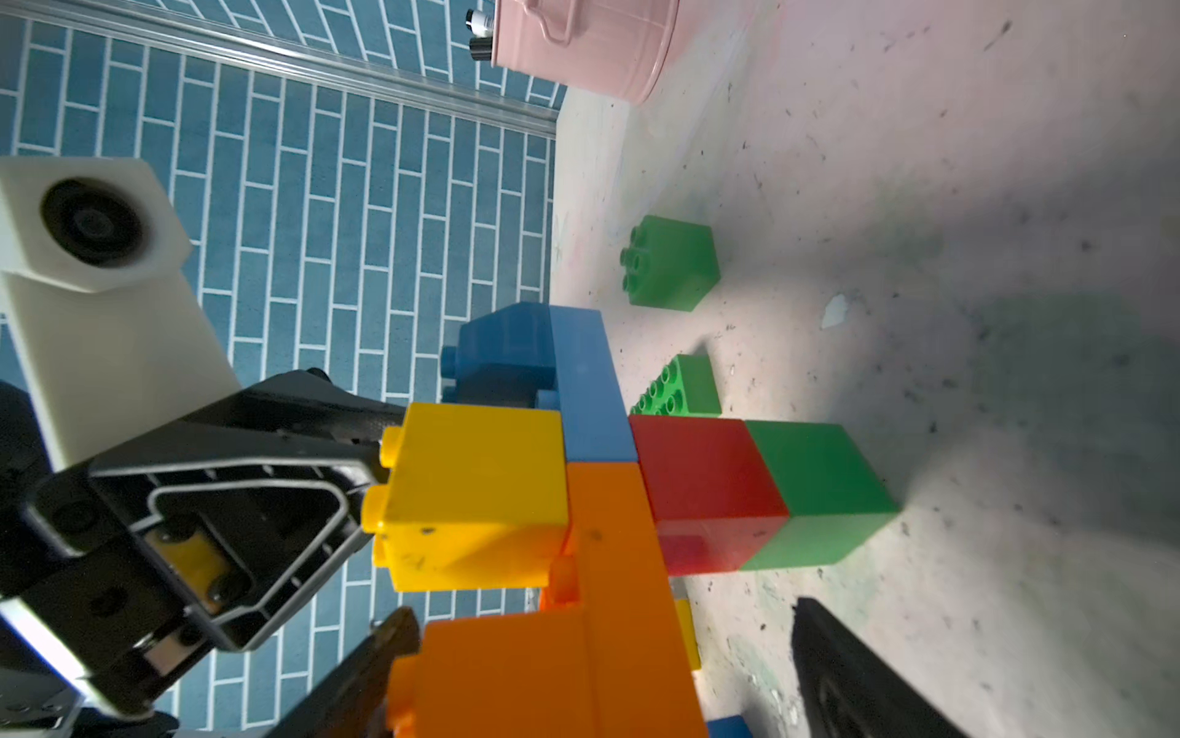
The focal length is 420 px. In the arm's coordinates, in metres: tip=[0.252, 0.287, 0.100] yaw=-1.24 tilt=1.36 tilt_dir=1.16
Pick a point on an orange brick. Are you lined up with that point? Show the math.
Orange brick: at (542, 678)
Where the gripper would land, going straight down: (897, 599)
Offset right in the picture ≈ 0.025 m (measured parallel to the ground, though from here the point appears left of the landing spot)
Offset up in the picture ≈ 0.000 m
Picture right, in the arm's axes = (cos(yaw), sin(yaw)) = (cos(-1.24), sin(-1.24)) = (0.325, -0.946)
Picture up, in the arm's axes = (-sin(yaw), cos(yaw)) = (0.946, 0.325)
Move = offset right × picture right + offset up × picture up = 0.025 × (0.325, -0.946) + 0.000 × (0.946, 0.325) = (0.008, -0.024) m
Target = tip + move = (0.252, 0.287) + (0.008, -0.024) = (0.260, 0.263) m
Length of the move = √(0.008² + (-0.024)²) = 0.025 m
Lined up (within 0.02 m)? 0.025 ≥ 0.02, so no
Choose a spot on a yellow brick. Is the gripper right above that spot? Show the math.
Yellow brick: at (477, 487)
Where the gripper would land, going straight down: (897, 599)
Offset right in the picture ≈ 0.003 m
Offset up in the picture ≈ 0.027 m
Picture right, in the arm's axes = (cos(yaw), sin(yaw)) = (cos(-1.24), sin(-1.24)) = (0.325, -0.946)
Picture up, in the arm's axes = (-sin(yaw), cos(yaw)) = (0.946, 0.325)
Move = offset right × picture right + offset up × picture up = 0.003 × (0.325, -0.946) + 0.027 × (0.946, 0.325) = (0.027, 0.006) m
Target = tip + move = (0.252, 0.287) + (0.027, 0.006) = (0.279, 0.293) m
Length of the move = √(0.027² + 0.006²) = 0.028 m
Lined up (within 0.02 m)? 0.028 ≥ 0.02, so no
